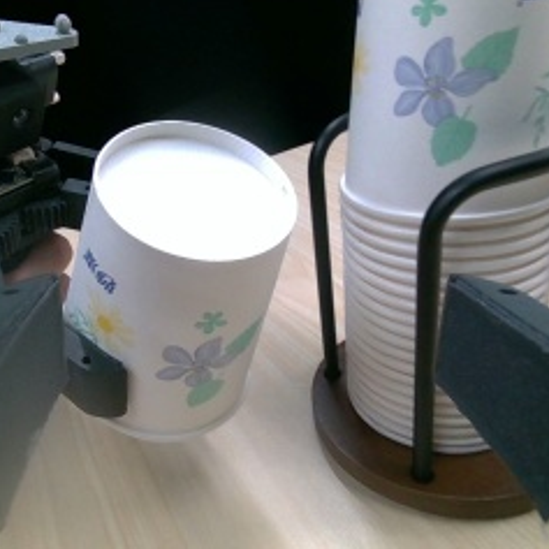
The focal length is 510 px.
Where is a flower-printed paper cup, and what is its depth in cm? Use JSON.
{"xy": [179, 272], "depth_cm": 11.7}
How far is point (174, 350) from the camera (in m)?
0.135
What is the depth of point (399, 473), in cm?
18.7
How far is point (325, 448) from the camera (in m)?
0.219
